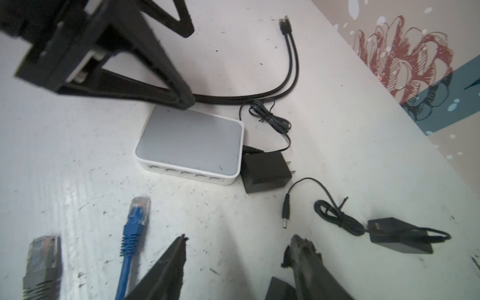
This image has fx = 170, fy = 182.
(1) In a left-right mirrored copy of the photo, which side of the white switch is the black power adapter on, left or right? Answer in JSON.
Solution: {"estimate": "left"}
(2) Sweeping the loose barrel plug at <285, 213> farther from the white switch: fingers go on which side of the loose barrel plug at <285, 213>, left or right, in the camera view? Answer in JSON.
Solution: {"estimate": "left"}
(3) If the box drawn around the black power adapter is expanded until it covers the grey plug at <43, 249> too, which vertical edge of the box stays where it was, the left or right one? Answer in JSON.
Solution: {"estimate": "right"}
(4) From the camera's view, which side of the grey plug at <43, 249>, right or left, is farther from the gripper? Answer in JSON.
Solution: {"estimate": "left"}
